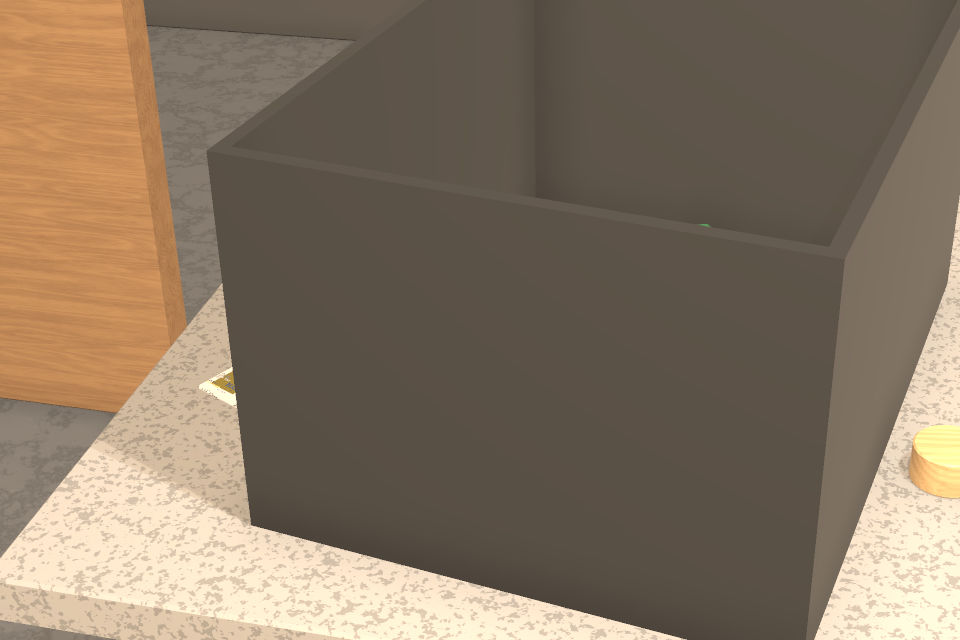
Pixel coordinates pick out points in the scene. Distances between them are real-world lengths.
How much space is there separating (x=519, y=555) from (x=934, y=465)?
0.24m

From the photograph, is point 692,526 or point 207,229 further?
point 207,229

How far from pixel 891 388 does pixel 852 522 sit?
0.09 m

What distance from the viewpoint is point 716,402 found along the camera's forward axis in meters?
0.71

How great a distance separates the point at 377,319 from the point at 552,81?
0.40 metres

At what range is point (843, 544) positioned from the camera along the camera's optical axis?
81.9 cm

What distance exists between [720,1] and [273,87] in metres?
2.21

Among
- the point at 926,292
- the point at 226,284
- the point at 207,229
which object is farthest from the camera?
the point at 207,229

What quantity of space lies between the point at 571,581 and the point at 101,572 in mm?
245

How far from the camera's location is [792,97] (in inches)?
41.34

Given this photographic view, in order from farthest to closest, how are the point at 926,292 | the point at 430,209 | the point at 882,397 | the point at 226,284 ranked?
the point at 926,292 → the point at 882,397 → the point at 226,284 → the point at 430,209

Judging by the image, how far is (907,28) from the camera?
99.8 cm

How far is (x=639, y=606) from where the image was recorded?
786 mm

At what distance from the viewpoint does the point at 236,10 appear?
3.40 meters

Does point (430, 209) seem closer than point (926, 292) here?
Yes

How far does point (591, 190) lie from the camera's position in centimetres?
114.4

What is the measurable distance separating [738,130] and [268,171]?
1.404 feet

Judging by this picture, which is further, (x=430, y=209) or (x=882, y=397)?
(x=882, y=397)

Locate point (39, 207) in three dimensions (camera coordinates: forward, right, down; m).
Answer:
(2.037, -0.554, -0.142)

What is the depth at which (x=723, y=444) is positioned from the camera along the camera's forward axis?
0.72 meters

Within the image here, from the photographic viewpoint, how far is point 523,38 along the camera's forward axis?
1086 millimetres

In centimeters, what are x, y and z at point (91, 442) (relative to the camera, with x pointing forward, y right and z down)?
(212.3, -50.9, 16.1)

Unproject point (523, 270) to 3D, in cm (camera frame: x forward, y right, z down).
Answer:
(71.8, 1.9, -2.2)
